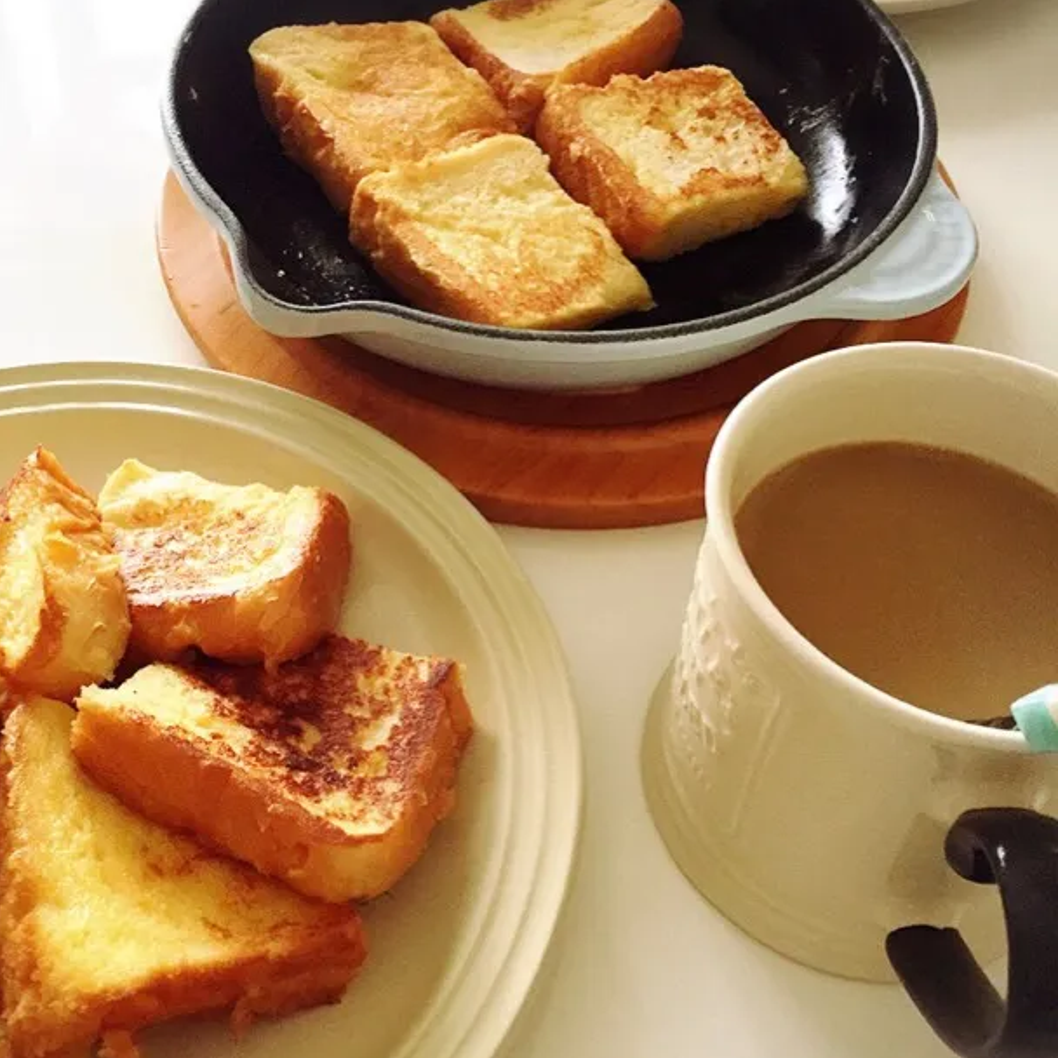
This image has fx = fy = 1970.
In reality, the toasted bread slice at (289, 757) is 5.6 cm wide.
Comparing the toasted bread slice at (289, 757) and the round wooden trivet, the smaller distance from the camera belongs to the toasted bread slice.
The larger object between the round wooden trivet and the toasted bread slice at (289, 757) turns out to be the round wooden trivet.
